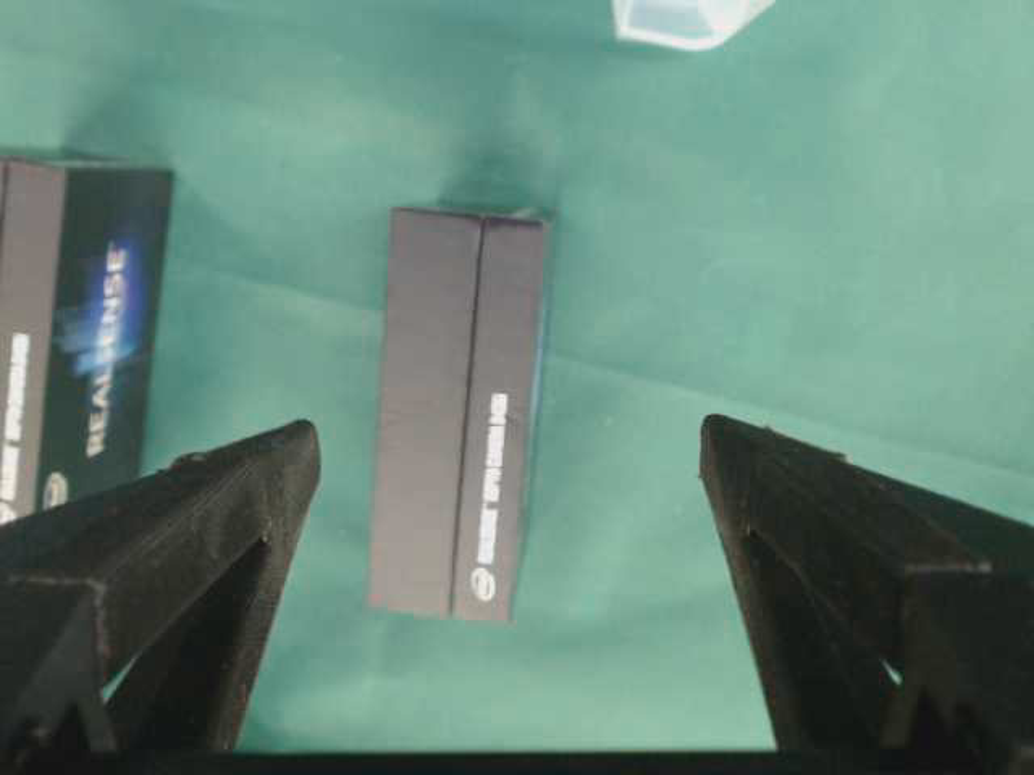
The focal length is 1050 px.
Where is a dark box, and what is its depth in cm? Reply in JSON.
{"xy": [464, 307], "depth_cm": 34.4}
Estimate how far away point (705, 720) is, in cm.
46.6
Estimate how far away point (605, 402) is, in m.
0.44
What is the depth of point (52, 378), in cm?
37.1
